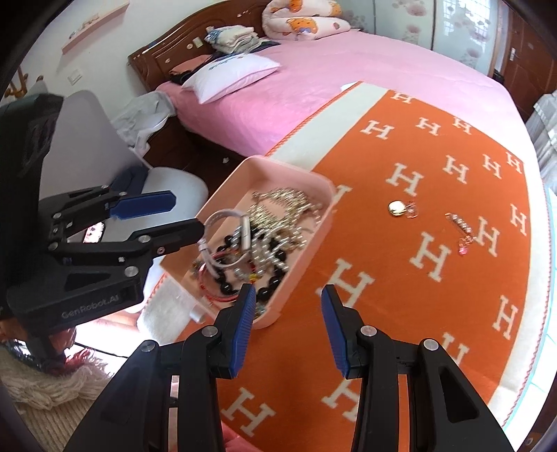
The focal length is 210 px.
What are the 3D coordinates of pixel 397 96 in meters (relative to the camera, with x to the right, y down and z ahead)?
(0.229, -0.292, 0.328)

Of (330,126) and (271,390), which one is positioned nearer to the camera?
(271,390)

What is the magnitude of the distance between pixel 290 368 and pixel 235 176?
0.204 metres

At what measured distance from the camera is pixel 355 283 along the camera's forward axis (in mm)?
195

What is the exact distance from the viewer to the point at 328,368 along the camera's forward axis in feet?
0.537

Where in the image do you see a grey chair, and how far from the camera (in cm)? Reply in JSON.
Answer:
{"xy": [174, 181], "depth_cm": 57.3}

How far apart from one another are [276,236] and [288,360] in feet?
0.416

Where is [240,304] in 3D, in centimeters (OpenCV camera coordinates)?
(-2.2, 3.3, 9.6)

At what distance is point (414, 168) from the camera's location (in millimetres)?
242

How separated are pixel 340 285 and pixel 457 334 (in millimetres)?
144

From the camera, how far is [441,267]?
0.183 m

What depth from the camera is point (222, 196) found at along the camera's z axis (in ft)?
0.723

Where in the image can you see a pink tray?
(310, 239)

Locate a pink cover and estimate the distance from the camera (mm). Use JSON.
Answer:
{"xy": [331, 73], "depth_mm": 646}

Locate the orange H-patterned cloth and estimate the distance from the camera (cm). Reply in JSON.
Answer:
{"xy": [435, 296], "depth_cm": 17.2}

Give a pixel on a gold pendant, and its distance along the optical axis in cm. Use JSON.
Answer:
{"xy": [397, 208], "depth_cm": 22.2}

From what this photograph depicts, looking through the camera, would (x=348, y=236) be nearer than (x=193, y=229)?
No

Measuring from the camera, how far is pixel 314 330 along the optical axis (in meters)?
0.182

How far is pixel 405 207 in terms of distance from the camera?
0.724 feet

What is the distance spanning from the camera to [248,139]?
0.800 m

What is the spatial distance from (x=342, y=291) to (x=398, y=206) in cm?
12.0

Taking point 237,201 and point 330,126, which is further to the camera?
point 330,126
